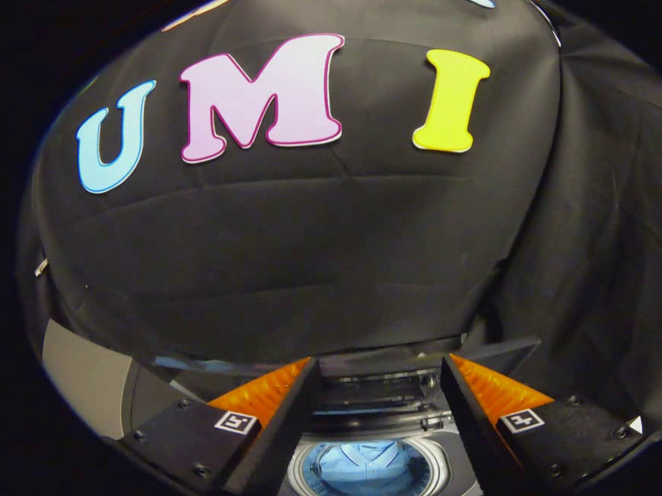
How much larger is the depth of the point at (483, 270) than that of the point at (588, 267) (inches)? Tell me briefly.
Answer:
14.5 inches farther.
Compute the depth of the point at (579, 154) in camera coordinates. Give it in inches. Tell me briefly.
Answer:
That's 14.9 inches.
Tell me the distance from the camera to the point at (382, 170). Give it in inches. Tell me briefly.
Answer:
I'd say 21.5 inches.
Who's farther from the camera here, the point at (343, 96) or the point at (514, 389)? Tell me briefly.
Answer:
That's the point at (343, 96).
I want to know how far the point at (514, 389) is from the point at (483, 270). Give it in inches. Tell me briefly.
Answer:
Approximately 32.7 inches.
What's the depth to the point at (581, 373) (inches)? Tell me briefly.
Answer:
Depth: 14.2 inches.
